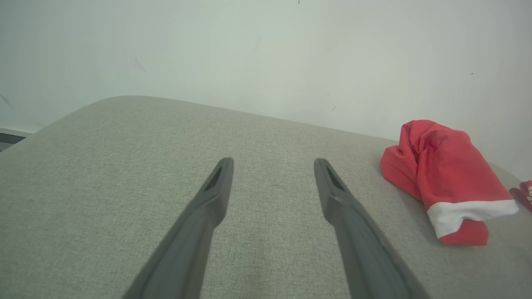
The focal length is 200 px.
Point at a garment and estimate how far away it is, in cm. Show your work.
Pixel: (434, 165)
Opposite edges: (401, 127), (482, 220)
Apparent size = √((482 - 401)² + (220 - 127)²) = 123 px
Actual size ≈ 15.6 cm
Distance from the camera = focal length · actual size / apparent size = 200 · 15.6 / 123 = 25.4 cm
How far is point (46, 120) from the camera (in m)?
0.624
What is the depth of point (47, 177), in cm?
20.4
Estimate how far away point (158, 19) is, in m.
0.498
